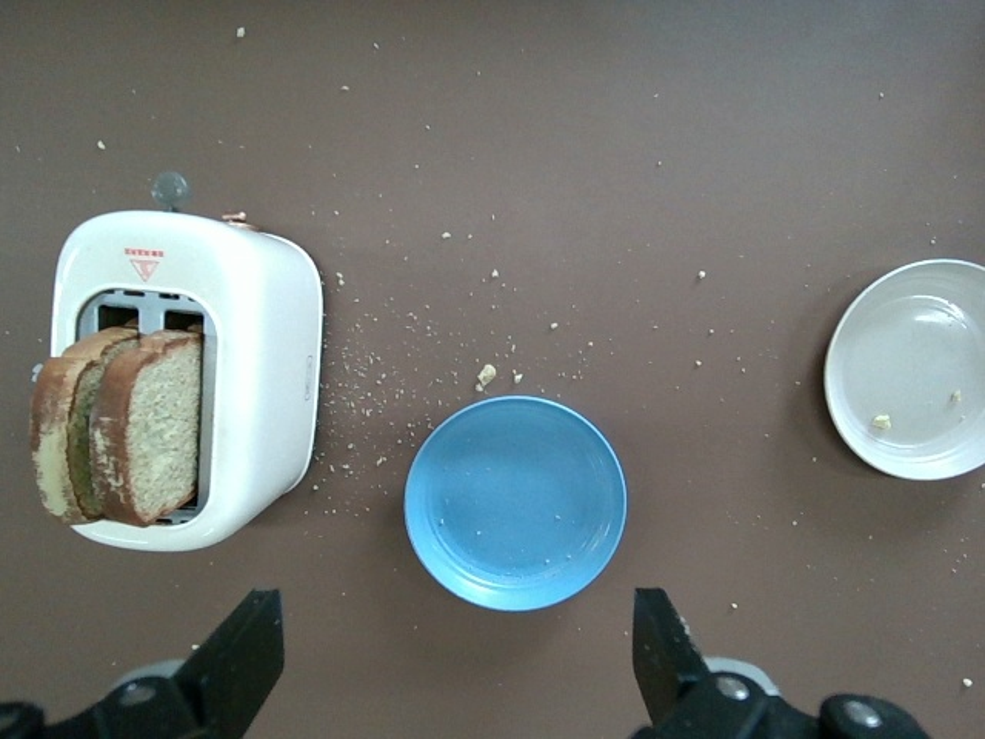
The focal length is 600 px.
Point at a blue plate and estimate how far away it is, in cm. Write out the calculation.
Position in the image: (514, 501)
Edges: (405, 503), (625, 503)
Size in pixels = 625 − 405 = 220 px
True size ≈ 19.6 cm
Depth = focal length × true size ÷ size in pixels = 600 × 19.6 ÷ 220 = 53.5 cm
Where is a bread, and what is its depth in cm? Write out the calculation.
Position in the image: (148, 399)
Edges: (140, 525), (148, 336)
Size in pixels = √((148 − 140)² + (525 − 336)²) = 189 px
True size ≈ 10.8 cm
Depth = focal length × true size ÷ size in pixels = 600 × 10.8 ÷ 189 = 34.3 cm
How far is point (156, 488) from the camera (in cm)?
34.5
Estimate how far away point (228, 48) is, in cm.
50.5
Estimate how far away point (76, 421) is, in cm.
31.9
